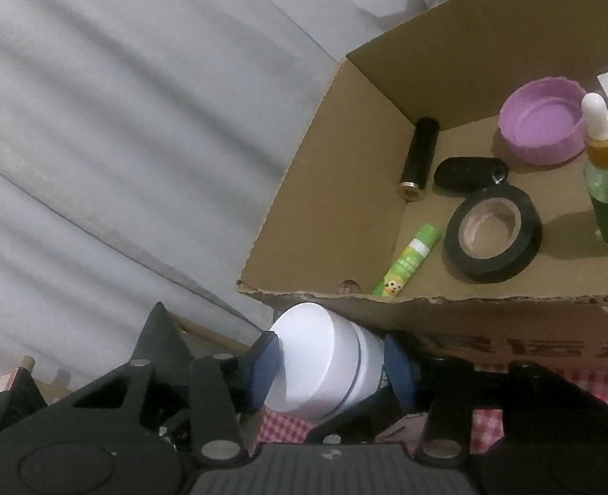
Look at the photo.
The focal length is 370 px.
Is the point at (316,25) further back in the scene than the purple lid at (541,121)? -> Yes.
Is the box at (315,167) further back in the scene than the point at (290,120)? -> No.
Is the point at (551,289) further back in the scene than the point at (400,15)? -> No.
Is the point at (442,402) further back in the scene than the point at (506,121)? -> No.
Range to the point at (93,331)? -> Around 88.0 centimetres.
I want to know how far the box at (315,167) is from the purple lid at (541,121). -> Around 16.6 centimetres.
